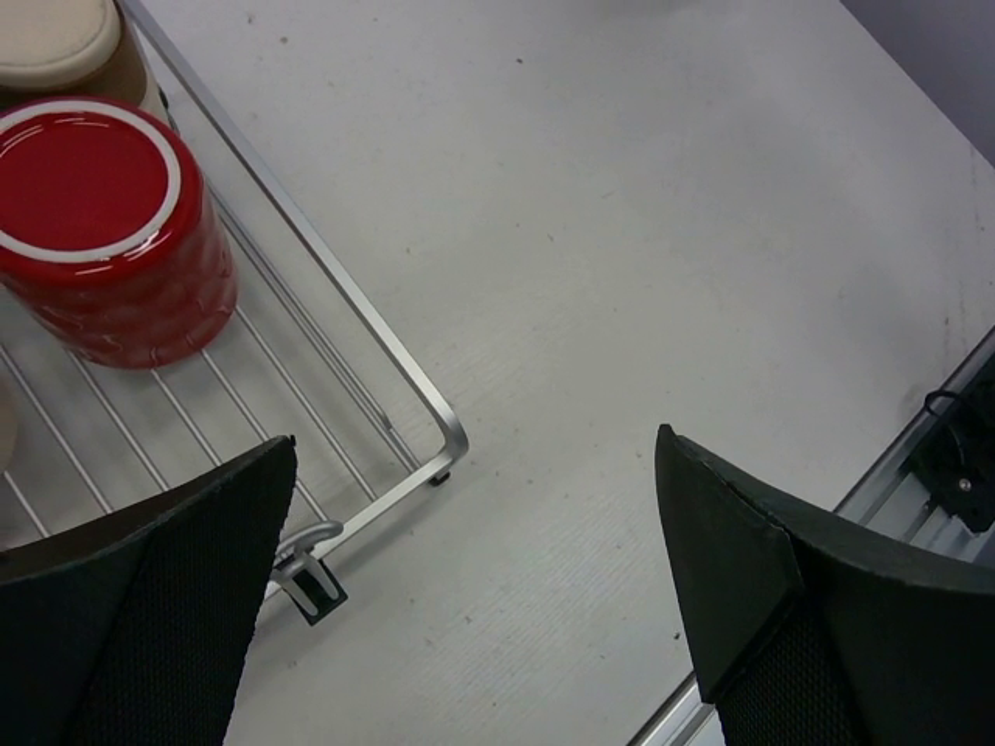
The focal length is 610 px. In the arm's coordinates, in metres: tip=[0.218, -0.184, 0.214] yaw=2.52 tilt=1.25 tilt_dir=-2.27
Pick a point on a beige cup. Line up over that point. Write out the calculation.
Beige cup: at (55, 38)
Going straight down, the gripper lands at: (398, 563)
Error right in the image ≈ -0.158 m
Error up in the image ≈ 0.179 m
Image right, in the arm's axes = (cos(yaw), sin(yaw)) = (cos(2.52), sin(2.52)) = (-0.813, 0.582)
Image up, in the arm's axes = (-sin(yaw), cos(yaw)) = (-0.582, -0.813)
Move = error right × image right + error up × image up = -0.158 × (-0.813, 0.582) + 0.179 × (-0.582, -0.813) = (0.024, -0.237) m
Goal = tip + move = (0.218, -0.184) + (0.024, -0.237) = (0.242, -0.421) m
Length of the move = √(0.024² + (-0.237)²) = 0.238 m
Already lined up (within 0.02 m)? 0.238 ≥ 0.02, so no
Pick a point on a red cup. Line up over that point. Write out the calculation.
Red cup: at (101, 218)
Going straight down, the gripper lands at: (398, 563)
Error right in the image ≈ -0.126 m
Error up in the image ≈ 0.103 m
Image right, in the arm's axes = (cos(yaw), sin(yaw)) = (cos(2.52), sin(2.52)) = (-0.813, 0.582)
Image up, in the arm's axes = (-sin(yaw), cos(yaw)) = (-0.582, -0.813)
Move = error right × image right + error up × image up = -0.126 × (-0.813, 0.582) + 0.103 × (-0.582, -0.813) = (0.042, -0.157) m
Goal = tip + move = (0.218, -0.184) + (0.042, -0.157) = (0.260, -0.341) m
Length of the move = √(0.042² + (-0.157)²) = 0.163 m
Already lined up (within 0.02 m)? 0.163 ≥ 0.02, so no
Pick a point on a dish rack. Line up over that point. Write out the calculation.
Dish rack: at (361, 378)
Going straight down, the gripper lands at: (398, 563)
Error right in the image ≈ -0.029 m
Error up in the image ≈ 0.104 m
Image right, in the arm's axes = (cos(yaw), sin(yaw)) = (cos(2.52), sin(2.52)) = (-0.813, 0.582)
Image up, in the arm's axes = (-sin(yaw), cos(yaw)) = (-0.582, -0.813)
Move = error right × image right + error up × image up = -0.029 × (-0.813, 0.582) + 0.104 × (-0.582, -0.813) = (-0.037, -0.101) m
Goal = tip + move = (0.218, -0.184) + (-0.037, -0.101) = (0.181, -0.285) m
Length of the move = √((-0.037)² + (-0.101)²) = 0.108 m
Already lined up (within 0.02 m)? 0.108 ≥ 0.02, so no
